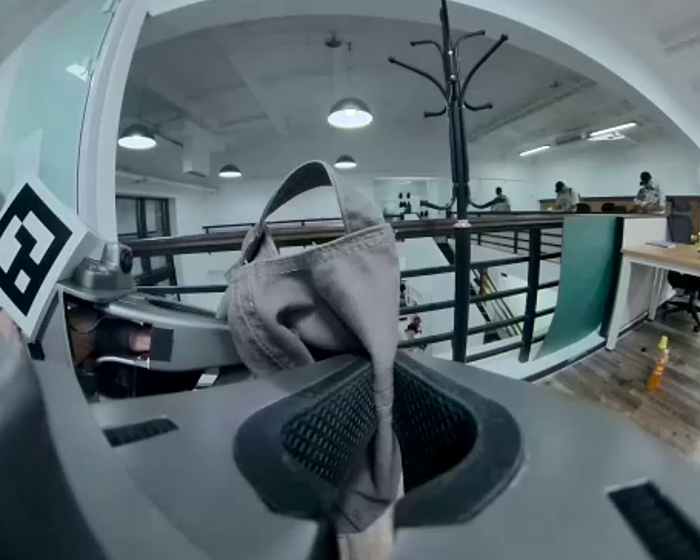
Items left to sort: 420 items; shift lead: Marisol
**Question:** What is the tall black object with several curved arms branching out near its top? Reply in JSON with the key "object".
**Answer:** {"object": "coat rack"}

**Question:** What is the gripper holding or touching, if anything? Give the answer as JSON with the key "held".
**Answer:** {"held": "a grey fabric item with a loop strap, like a cloth bag"}

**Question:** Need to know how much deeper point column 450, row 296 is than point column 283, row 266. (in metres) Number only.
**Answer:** 4.07

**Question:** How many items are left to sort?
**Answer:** There are 420 items left to sort.

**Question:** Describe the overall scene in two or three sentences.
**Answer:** This is a wide-angle view of a bright indoor space with white walls, dome-shaped hanging lamps and a dark railing overlooking a lower level. On the right there is a wooden desk on a wood-look floor, with an orange bottle standing on the floor nearby. A few people can be seen in the background beyond the railing.

